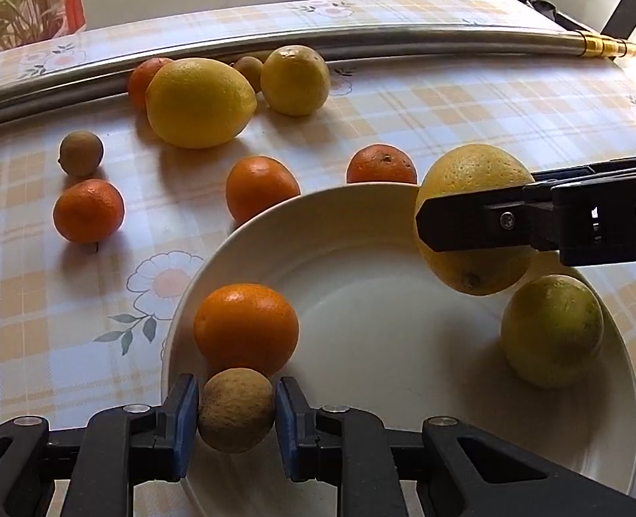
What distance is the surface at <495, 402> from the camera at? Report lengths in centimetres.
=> 19.5 cm.
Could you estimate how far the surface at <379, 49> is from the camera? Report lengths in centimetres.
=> 37.7 cm.
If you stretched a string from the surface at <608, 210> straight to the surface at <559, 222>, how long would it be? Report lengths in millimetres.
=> 16 mm.
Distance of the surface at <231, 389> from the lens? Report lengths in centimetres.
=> 13.4 cm.
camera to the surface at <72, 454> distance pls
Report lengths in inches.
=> 3.2 in.
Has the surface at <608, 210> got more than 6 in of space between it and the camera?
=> No.
